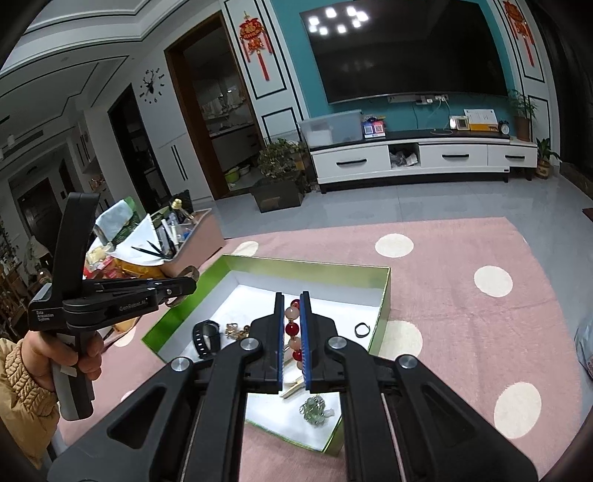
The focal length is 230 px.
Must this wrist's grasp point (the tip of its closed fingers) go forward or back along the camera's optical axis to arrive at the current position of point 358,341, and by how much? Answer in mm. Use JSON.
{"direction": "forward", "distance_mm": 120}

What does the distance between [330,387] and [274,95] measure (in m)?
2.181

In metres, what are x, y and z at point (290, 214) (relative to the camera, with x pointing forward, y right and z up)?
(1.713, -0.023, 0.196)

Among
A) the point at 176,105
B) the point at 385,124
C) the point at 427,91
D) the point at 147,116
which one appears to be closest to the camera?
the point at 427,91

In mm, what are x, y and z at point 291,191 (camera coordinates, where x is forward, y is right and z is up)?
(1749, -18, 381)

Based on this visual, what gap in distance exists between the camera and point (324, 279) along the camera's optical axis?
0.300m

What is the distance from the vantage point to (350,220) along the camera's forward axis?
1.408 meters

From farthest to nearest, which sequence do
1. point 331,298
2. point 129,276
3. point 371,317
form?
point 129,276 > point 331,298 > point 371,317

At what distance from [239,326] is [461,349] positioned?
31.0cm

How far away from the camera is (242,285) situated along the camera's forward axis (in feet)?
1.344

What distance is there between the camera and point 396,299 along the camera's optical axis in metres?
0.288

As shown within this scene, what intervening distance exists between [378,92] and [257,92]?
42.86 inches

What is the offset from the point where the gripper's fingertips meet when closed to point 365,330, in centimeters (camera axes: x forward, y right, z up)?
(13.1, 8.9, -7.6)

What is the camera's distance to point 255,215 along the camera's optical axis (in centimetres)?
190.7

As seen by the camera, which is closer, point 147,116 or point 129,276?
point 129,276

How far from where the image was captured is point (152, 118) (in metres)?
2.276

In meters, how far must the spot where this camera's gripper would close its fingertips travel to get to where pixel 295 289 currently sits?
0.216

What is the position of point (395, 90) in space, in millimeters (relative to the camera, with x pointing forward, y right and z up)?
(1395, 810, 1192)

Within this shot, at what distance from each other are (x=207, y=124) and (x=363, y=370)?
4.088m

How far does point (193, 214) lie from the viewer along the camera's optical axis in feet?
1.876

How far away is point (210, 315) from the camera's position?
35.4 cm

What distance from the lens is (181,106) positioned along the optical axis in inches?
82.16

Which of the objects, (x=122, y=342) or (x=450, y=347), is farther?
(x=122, y=342)

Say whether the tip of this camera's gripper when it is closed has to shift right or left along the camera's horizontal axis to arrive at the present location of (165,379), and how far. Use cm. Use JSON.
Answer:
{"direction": "left", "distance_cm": 4.0}

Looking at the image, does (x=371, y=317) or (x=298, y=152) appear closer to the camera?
(x=371, y=317)

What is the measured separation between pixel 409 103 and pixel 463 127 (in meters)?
0.500

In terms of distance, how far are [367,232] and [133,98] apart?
139.54 inches
